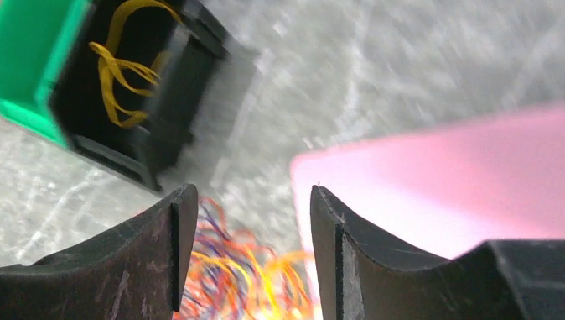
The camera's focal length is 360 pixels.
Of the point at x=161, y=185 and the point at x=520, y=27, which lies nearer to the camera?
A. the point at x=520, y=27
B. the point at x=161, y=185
A

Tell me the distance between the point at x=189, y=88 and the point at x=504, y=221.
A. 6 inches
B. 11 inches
B

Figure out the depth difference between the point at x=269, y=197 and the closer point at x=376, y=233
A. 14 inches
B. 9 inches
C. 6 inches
B

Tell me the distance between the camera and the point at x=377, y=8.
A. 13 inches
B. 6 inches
A

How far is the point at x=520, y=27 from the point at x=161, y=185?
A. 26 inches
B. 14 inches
B

